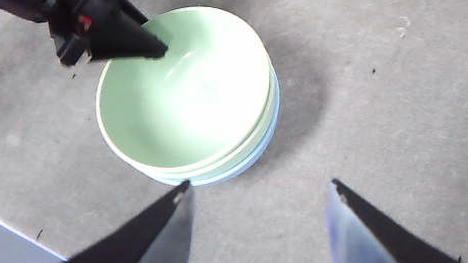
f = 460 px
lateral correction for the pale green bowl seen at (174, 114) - Left: 7.6 cm
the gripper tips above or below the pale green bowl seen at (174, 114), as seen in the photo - Below
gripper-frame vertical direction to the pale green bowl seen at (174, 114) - Down
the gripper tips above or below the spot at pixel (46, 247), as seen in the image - Above
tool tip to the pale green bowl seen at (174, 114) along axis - 25.4 cm
